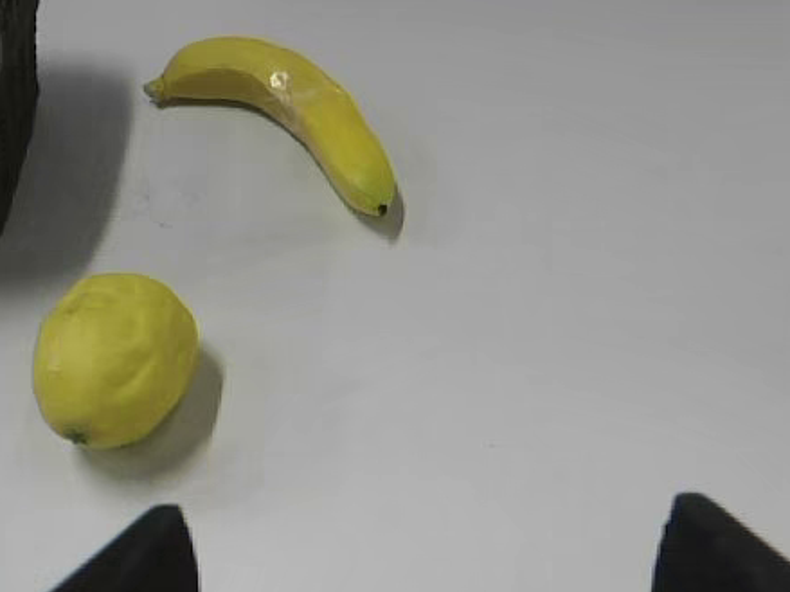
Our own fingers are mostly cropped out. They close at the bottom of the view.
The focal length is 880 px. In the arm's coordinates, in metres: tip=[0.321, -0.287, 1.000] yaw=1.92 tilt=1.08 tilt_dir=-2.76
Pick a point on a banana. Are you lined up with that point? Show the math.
Banana: at (288, 107)
Spot straight below the gripper: below the image
Offset right in the image ≈ -0.086 m
Offset up in the image ≈ 0.384 m
Image right, in the arm's axes = (cos(yaw), sin(yaw)) = (cos(1.92), sin(1.92)) = (-0.342, 0.940)
Image up, in the arm's axes = (-sin(yaw), cos(yaw)) = (-0.940, -0.342)
Move = offset right · image right + offset up · image up = -0.086 · (-0.342, 0.940) + 0.384 · (-0.940, -0.342) = (-0.332, -0.212) m
New position = tip + move = (0.321, -0.287) + (-0.332, -0.212) = (-0.011, -0.499) m
Length of the move = √((-0.332)² + (-0.212)²) = 0.394 m
Lined up (within 0.02 m)? 0.394 ≥ 0.02, so no
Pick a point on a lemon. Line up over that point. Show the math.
Lemon: at (114, 355)
Spot straight below the gripper: below the image
Offset right in the image ≈ -0.137 m
Offset up in the image ≈ 0.183 m
Image right, in the arm's axes = (cos(yaw), sin(yaw)) = (cos(1.92), sin(1.92)) = (-0.342, 0.940)
Image up, in the arm's axes = (-sin(yaw), cos(yaw)) = (-0.940, -0.342)
Move = offset right · image right + offset up · image up = -0.137 · (-0.342, 0.940) + 0.183 · (-0.940, -0.342) = (-0.125, -0.191) m
New position = tip + move = (0.321, -0.287) + (-0.125, -0.191) = (0.196, -0.478) m
Length of the move = √((-0.125)² + (-0.191)²) = 0.228 m
Already lined up (within 0.02 m)? 0.228 ≥ 0.02, so no
